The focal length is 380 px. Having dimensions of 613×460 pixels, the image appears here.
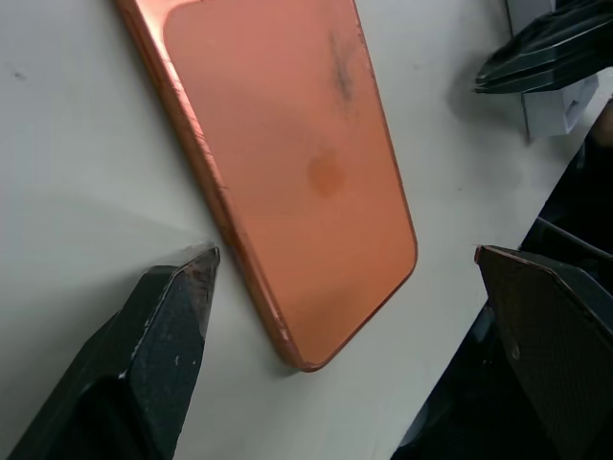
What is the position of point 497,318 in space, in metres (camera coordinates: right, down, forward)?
(0.047, 0.021, 0.092)

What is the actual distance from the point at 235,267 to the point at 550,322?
7.3 cm

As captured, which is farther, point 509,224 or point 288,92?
point 509,224

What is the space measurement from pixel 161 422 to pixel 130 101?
6.7 cm

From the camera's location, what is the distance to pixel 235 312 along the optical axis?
10.4 cm

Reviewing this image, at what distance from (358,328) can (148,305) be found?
7.9 centimetres

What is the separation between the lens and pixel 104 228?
0.277ft

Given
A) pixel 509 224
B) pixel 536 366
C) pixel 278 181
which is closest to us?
pixel 536 366

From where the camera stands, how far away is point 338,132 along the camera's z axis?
0.117m

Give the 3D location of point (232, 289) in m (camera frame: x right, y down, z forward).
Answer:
(-0.020, 0.016, 0.103)

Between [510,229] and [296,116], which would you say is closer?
[296,116]

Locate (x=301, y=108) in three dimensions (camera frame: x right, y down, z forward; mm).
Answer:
(-1, -35, 107)

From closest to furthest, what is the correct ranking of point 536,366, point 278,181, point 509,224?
point 536,366, point 278,181, point 509,224

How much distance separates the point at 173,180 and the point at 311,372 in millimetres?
75

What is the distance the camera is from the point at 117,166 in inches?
3.35

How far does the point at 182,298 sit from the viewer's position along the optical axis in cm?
7.4

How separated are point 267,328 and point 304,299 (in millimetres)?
14

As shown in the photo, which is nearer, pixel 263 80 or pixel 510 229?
pixel 263 80

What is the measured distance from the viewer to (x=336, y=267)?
119 mm

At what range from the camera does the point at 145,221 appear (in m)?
0.089

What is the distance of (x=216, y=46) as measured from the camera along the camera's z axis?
3.45 inches

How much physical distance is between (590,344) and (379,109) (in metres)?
0.094

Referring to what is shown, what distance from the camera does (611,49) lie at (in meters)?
0.165
